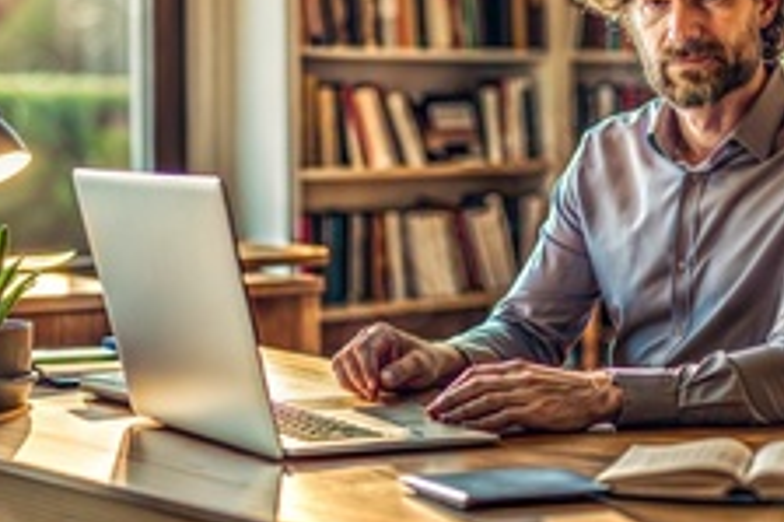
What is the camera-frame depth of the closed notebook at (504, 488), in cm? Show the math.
Edges: (415, 493), (596, 480)
Real size across the view ~ 18.0 cm
Apparent size = sqrt((596 - 415)**2 + (493 - 480)**2) = 181 px
Focal length ~ 2310 px
Depth = focal length * real size / apparent size = 2310 * 18.0 / 181 = 229.7 cm
